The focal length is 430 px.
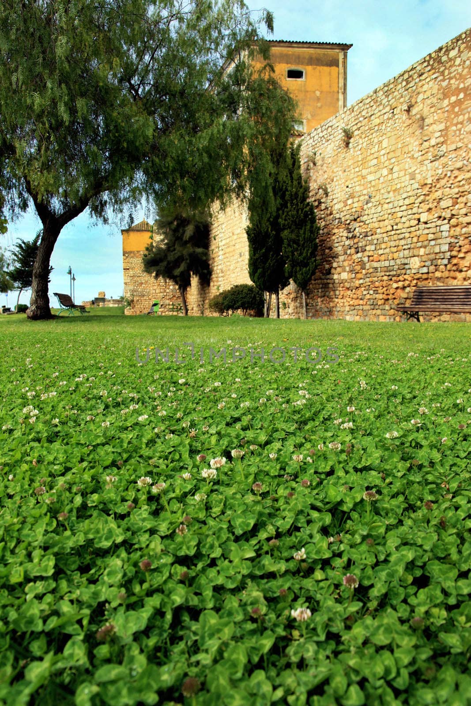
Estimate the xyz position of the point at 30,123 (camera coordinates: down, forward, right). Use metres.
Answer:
(-6.10, 11.43, -5.45)

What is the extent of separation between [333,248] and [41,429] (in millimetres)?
13752

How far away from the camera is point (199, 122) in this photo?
1233cm

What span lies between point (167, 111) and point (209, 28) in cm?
254

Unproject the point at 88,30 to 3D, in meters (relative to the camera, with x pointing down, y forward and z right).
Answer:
(-8.32, 11.09, -3.78)

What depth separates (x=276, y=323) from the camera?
39.7 feet

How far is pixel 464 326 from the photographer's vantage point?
873cm

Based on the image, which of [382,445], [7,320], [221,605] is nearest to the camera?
[221,605]

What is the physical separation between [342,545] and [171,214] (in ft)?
52.1

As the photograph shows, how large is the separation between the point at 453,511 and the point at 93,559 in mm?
1285

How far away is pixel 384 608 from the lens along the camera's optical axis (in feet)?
3.87

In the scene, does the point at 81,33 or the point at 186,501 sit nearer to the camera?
the point at 186,501

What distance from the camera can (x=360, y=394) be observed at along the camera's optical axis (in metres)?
3.18

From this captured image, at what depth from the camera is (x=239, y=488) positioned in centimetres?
174

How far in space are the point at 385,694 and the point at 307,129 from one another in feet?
92.0

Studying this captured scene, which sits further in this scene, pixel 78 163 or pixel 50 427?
pixel 78 163

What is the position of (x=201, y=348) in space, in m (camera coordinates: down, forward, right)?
(-0.06, 5.85, -0.46)

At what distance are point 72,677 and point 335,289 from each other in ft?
48.1

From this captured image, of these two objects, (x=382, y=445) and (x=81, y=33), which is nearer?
(x=382, y=445)

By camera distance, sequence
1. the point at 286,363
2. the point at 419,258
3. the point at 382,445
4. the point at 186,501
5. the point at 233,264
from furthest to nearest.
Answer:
the point at 233,264 → the point at 419,258 → the point at 286,363 → the point at 382,445 → the point at 186,501

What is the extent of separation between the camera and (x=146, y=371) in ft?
13.4

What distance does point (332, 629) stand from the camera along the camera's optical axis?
1.09 m

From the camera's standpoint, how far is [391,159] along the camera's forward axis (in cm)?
1227
